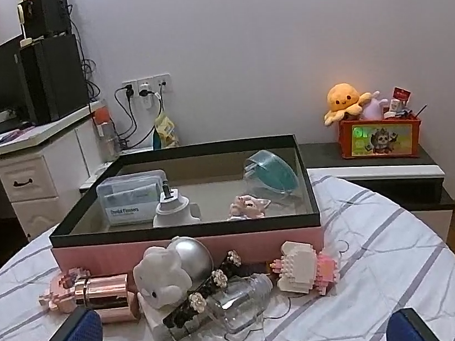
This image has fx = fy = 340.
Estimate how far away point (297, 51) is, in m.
1.313
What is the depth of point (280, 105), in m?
1.447
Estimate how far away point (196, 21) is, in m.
1.296
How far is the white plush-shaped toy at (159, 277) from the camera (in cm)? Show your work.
Physical span ≈ 4.8 cm
Edges: (146, 251), (175, 307)
Apparent span = √((175 - 146)² + (307 - 251)²) = 63 px
Depth = focal length · physical span / apparent span = 340 · 4.8 / 63 = 25.9 cm
